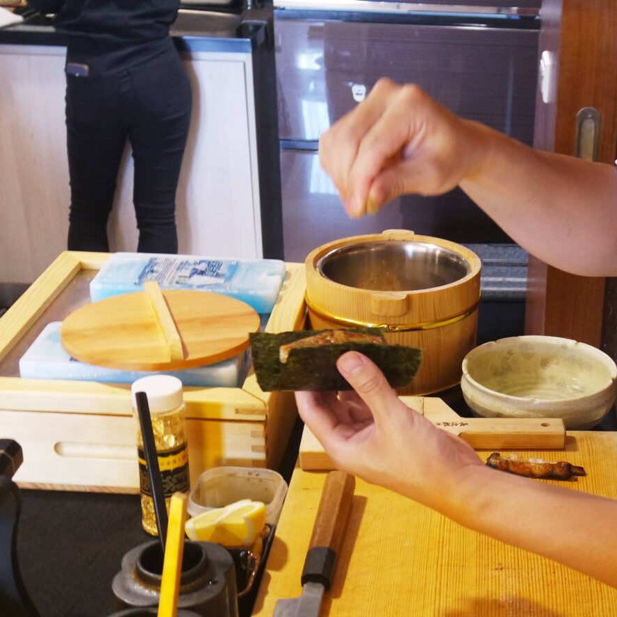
**Question:** How long is the blue ice pack near (73, 369) from one end to the other? Round it.
**Answer:** 24 centimetres

**Question:** dist the blue ice pack near (73, 369) to the wooden box near (103, 411)? Round it.
**Answer:** 6 centimetres

